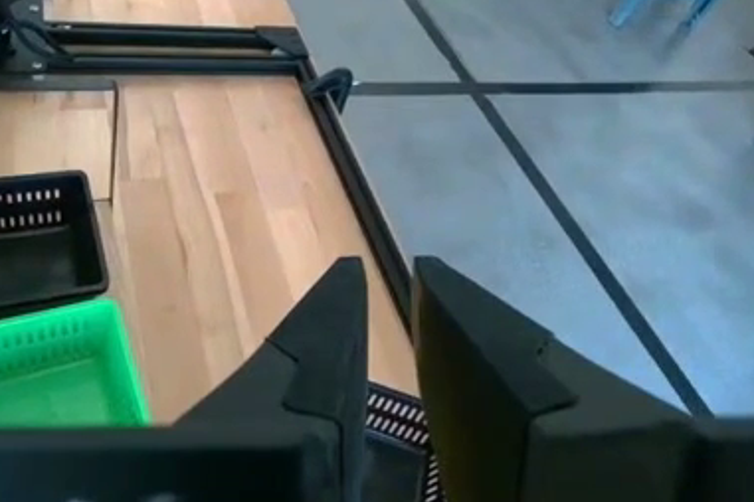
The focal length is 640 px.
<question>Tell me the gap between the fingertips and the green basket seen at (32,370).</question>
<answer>0.42 meters</answer>
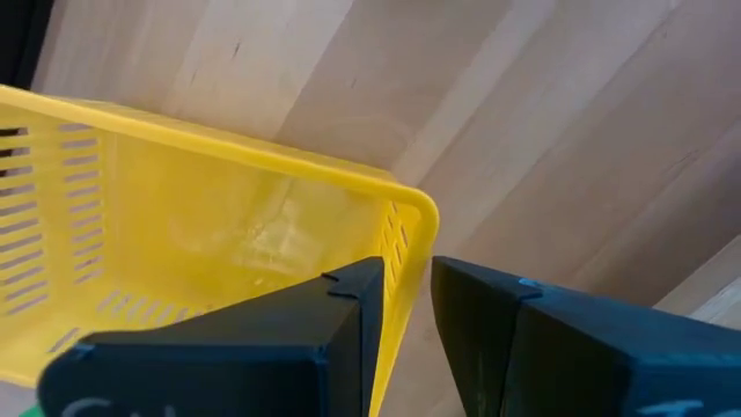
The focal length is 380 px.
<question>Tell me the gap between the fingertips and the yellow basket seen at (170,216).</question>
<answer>0.14 meters</answer>
